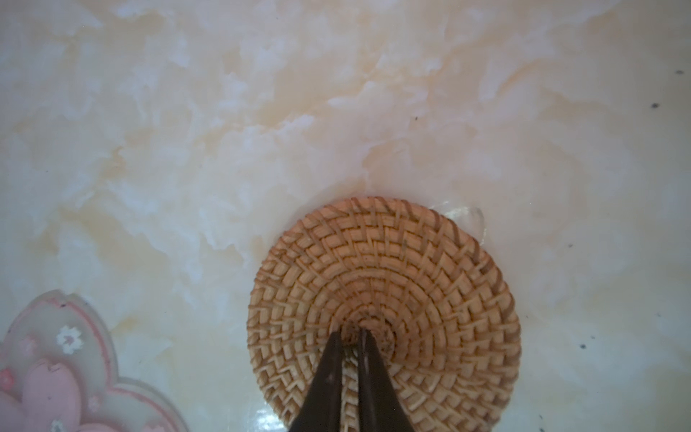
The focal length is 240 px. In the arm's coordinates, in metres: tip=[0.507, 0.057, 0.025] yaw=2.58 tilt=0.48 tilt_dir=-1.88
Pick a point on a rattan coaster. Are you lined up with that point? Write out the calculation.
Rattan coaster: pixel (411, 262)
Where the gripper would land: (348, 344)
Offset right in the image: about 0.025 m
Offset up in the image: about 0.032 m
Image right, in the arm's axes = (cos(yaw), sin(yaw)) = (cos(2.58), sin(2.58)) = (-0.846, 0.533)
Image up, in the arm's axes = (-sin(yaw), cos(yaw)) = (-0.533, -0.846)
Move = offset right * image right + offset up * image up = 0.025 * (-0.846, 0.533) + 0.032 * (-0.533, -0.846) = (-0.038, -0.014) m
New position = tip + move = (0.507, 0.057) + (-0.038, -0.014) = (0.469, 0.043) m
Distance to move = sqrt((-0.038)^2 + (-0.014)^2) = 0.040 m
Lined up (within 0.02 m)? 0.040 >= 0.02, so no
